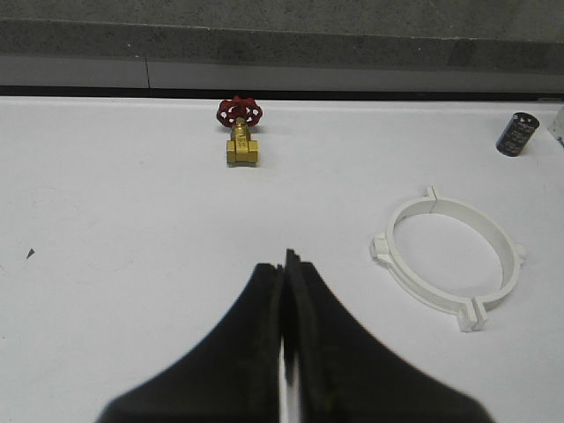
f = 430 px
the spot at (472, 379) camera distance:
13.3 inches
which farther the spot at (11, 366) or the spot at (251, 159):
The spot at (251, 159)
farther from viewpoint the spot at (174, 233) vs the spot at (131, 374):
The spot at (174, 233)
